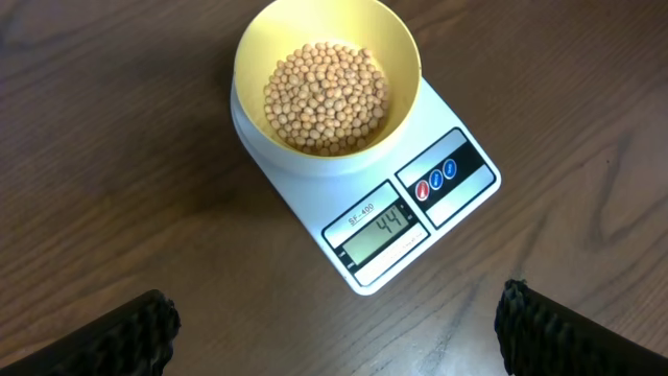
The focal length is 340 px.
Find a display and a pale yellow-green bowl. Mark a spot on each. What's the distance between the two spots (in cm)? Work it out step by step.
Display: at (362, 244), depth: about 25.9 cm
Pale yellow-green bowl: at (358, 24), depth: about 24.5 cm
Offset in the image plane: about 16.2 cm
Depth offset = 25.9 - 24.5 = 1.4 cm
Total distance = sqrt(offset in the image plane^2 + depth offset^2) = sqrt(16.2^2 + 1.4^2) = 16.3 cm
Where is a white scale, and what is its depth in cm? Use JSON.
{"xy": [402, 202], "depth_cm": 26.6}
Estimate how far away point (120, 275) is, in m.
0.27
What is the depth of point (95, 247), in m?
0.27
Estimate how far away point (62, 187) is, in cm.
28.0
